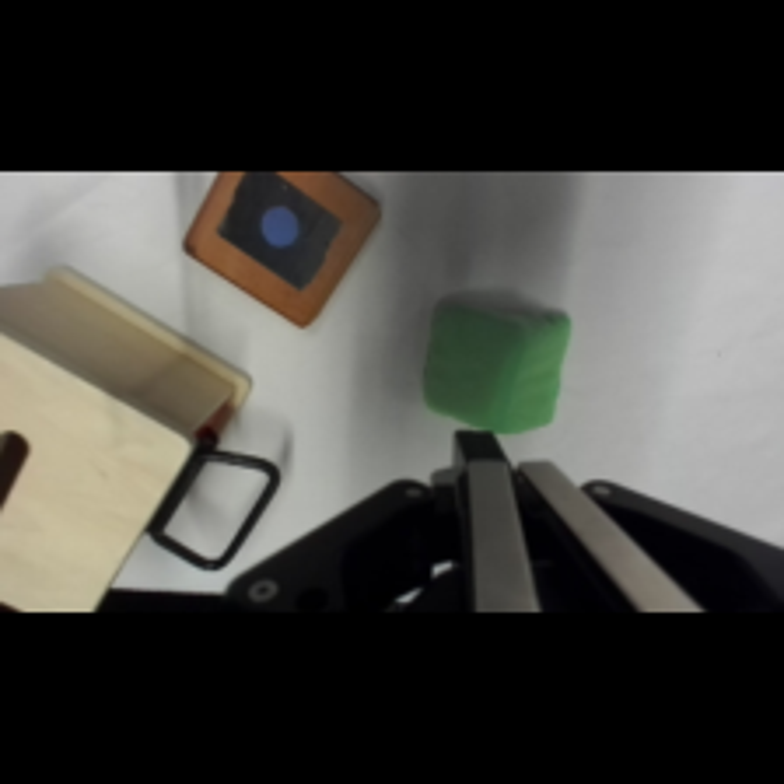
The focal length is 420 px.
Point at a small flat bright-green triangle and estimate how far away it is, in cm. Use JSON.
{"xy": [498, 362], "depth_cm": 27.7}
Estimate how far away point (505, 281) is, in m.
0.303
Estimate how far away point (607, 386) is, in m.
0.330
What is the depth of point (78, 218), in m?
0.283
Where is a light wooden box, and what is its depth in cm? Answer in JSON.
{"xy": [89, 456], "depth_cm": 22.3}
